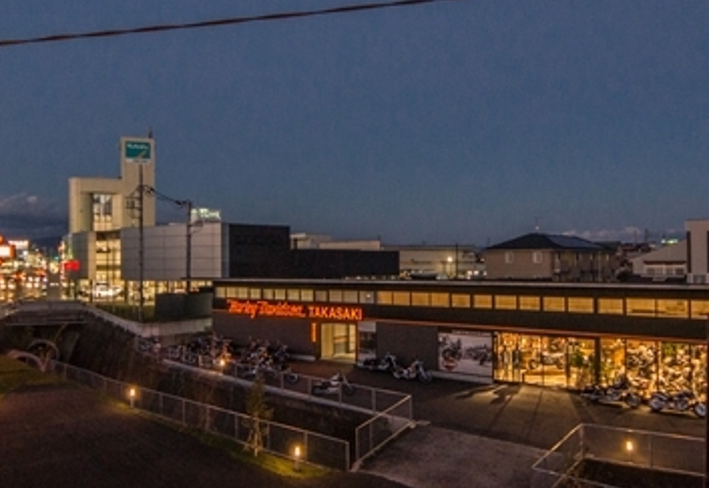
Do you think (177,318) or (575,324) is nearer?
(575,324)

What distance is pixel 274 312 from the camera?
4370 cm

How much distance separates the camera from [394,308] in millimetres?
38094

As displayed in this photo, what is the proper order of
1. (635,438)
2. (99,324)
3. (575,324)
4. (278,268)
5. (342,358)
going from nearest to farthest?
(635,438)
(575,324)
(342,358)
(99,324)
(278,268)

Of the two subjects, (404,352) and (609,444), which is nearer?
(609,444)

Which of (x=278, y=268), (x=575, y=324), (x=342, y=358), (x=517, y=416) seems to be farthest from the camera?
(x=278, y=268)

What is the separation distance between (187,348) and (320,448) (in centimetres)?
2461

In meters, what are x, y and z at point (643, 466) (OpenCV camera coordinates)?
(7.63, 5.97, 19.72)

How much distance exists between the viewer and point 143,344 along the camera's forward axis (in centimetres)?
4120

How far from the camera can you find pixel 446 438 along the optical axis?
2293 cm

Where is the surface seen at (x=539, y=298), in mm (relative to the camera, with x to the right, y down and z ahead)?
(8343, 2527, 33402)

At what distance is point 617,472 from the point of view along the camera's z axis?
785 inches

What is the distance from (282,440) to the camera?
21.1 metres

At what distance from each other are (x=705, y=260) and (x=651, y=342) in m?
13.8

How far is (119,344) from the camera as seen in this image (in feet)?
144

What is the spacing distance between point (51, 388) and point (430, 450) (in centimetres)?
1738

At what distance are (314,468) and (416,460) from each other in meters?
3.10

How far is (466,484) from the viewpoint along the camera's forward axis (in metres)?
19.1

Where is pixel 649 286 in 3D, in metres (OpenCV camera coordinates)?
(12.36, 1.82, 31.17)

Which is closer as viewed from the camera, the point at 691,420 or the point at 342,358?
the point at 691,420

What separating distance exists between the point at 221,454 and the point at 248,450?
0.81 meters

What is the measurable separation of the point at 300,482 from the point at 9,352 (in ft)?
100

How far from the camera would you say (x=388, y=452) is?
21699 mm
